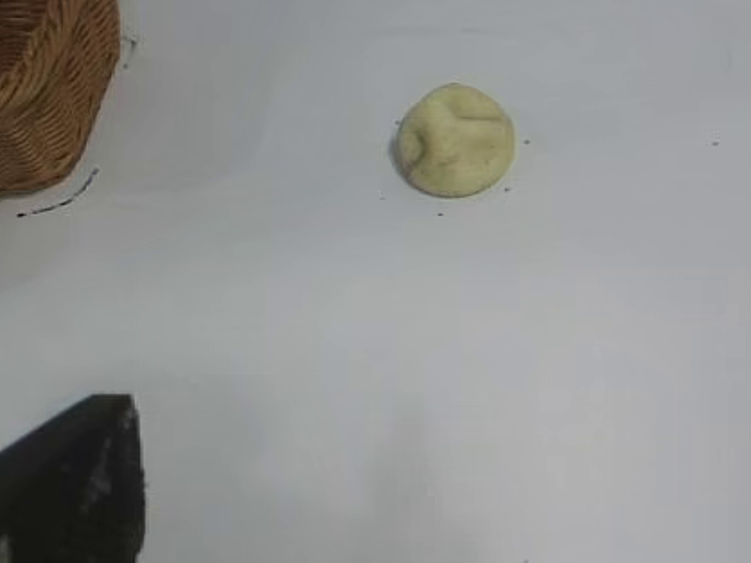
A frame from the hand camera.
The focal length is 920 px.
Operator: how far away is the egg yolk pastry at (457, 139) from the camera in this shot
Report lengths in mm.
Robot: 467 mm.
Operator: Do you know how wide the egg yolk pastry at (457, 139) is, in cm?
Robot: Looks like 6.3 cm.
